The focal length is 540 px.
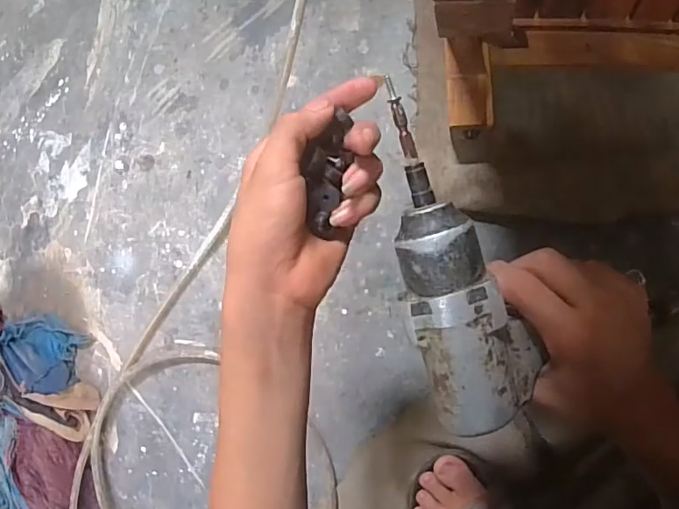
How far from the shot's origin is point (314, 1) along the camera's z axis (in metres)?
0.593

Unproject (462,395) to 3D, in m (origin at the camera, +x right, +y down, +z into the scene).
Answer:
(0.064, 0.075, 0.272)

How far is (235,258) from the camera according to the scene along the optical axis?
285 mm

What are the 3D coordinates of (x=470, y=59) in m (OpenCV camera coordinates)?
(0.129, -0.193, 0.498)

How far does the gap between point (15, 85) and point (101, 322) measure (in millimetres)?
409

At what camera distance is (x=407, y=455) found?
551 mm

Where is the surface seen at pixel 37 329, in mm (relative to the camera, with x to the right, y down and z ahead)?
(-430, 111, 674)

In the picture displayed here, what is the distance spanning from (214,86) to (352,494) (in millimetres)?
505

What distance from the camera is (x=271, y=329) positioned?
291mm

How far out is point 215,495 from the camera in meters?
0.313

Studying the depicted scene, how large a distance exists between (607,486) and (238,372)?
45.2 cm

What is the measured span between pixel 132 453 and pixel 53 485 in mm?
171

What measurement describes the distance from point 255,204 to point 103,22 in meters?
0.572

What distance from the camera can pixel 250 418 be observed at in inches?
11.85

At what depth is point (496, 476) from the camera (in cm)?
51.0

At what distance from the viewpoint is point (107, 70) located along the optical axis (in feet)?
2.159

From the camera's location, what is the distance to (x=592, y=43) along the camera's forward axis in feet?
1.602
